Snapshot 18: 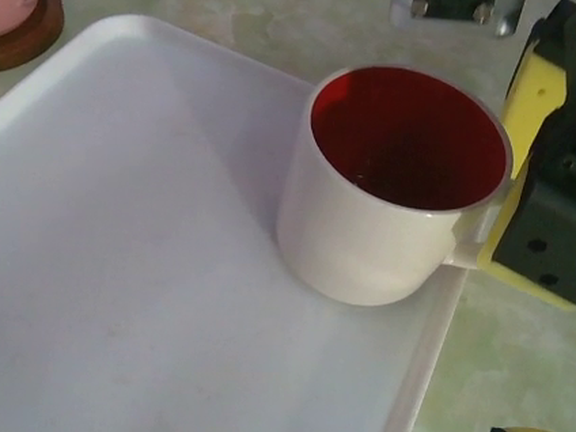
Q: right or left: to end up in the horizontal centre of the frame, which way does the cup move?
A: left
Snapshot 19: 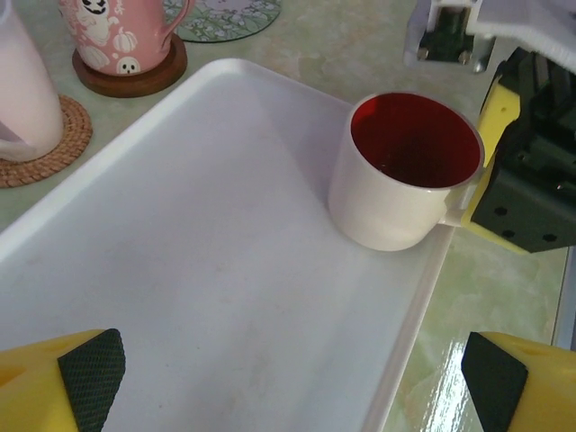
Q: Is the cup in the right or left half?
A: right
